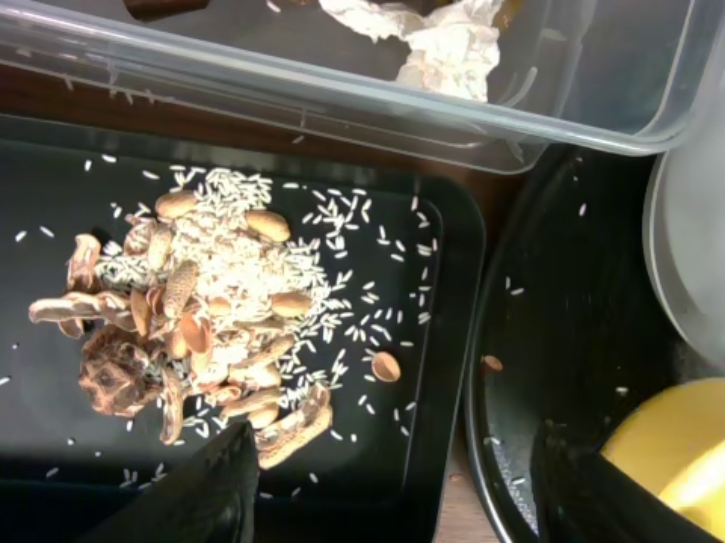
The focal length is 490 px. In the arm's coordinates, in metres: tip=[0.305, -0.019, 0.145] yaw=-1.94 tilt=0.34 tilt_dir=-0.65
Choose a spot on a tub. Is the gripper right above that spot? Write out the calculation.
Tub: at (594, 97)
Where the gripper would land: (367, 299)
Gap right in the picture ≈ 0.093 m
Gap up in the picture ≈ 0.093 m
Picture right, in the arm's axes = (cos(yaw), sin(yaw)) = (cos(-1.94), sin(-1.94)) = (-0.361, -0.933)
Picture up, in the arm's axes = (-sin(yaw), cos(yaw)) = (0.933, -0.361)
Move = gap right × picture right + gap up × picture up = 0.093 × (-0.361, -0.933) + 0.093 × (0.933, -0.361) = (0.053, -0.120) m
New position = tip + move = (0.305, -0.019) + (0.053, -0.120) = (0.358, -0.139) m
Length of the move = √(0.053² + (-0.120)²) = 0.131 m
Lined up (within 0.02 m)? 0.131 ≥ 0.02, so no
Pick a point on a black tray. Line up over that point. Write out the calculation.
Black tray: at (5, 438)
Where the gripper would land: (367, 299)
Gap right in the picture ≈ -0.176 m
Gap up in the picture ≈ -0.067 m
Picture right, in the arm's axes = (cos(yaw), sin(yaw)) = (cos(-1.94), sin(-1.94)) = (-0.361, -0.933)
Picture up, in the arm's axes = (-sin(yaw), cos(yaw)) = (0.933, -0.361)
Move = gap right × picture right + gap up × picture up = -0.176 × (-0.361, -0.933) + (-0.067) × (0.933, -0.361) = (0.001, 0.188) m
New position = tip + move = (0.305, -0.019) + (0.001, 0.188) = (0.306, 0.169) m
Length of the move = √(0.001² + 0.188²) = 0.188 m
Already lined up (within 0.02 m)? 0.188 ≥ 0.02, so no
